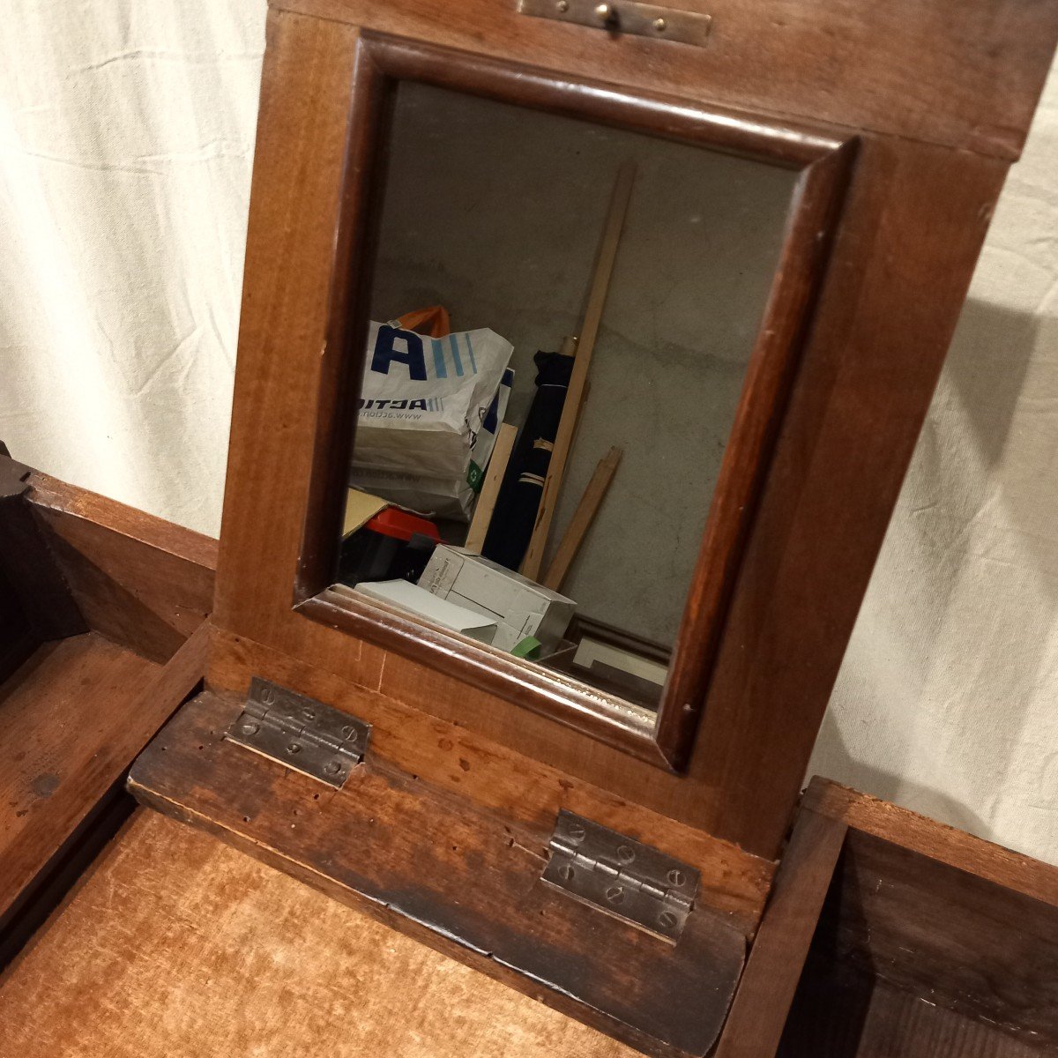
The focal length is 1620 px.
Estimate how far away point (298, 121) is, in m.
0.59
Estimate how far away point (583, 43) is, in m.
0.56
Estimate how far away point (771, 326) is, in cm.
55.0
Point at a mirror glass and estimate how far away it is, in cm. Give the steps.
Position in the image: (519, 379)
Endpoints: (528, 662), (578, 121)
Span in pixels = √((578 − 528)² + (662 − 121)²) = 543 px
Physical span ≈ 21.0 cm
Depth = focal length × physical span / span in pixels = 1620 × 21.0 / 543 = 62.7 cm
